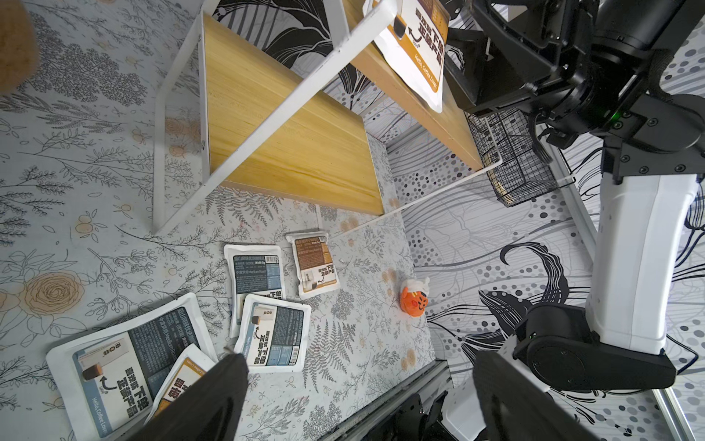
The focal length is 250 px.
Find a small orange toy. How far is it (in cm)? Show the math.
Location: (412, 299)
Edges: (400, 295), (427, 297)
Size in the image = √((427 − 400)² + (297 − 295)²) = 27 px
Physical size ≈ 7.4 cm
Distance from the camera = focal length × physical size ÷ size in the image = 250 × 7.4 ÷ 27 = 68.5 cm
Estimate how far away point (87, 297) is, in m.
0.258
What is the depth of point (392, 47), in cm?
15.5
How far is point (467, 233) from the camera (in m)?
0.783
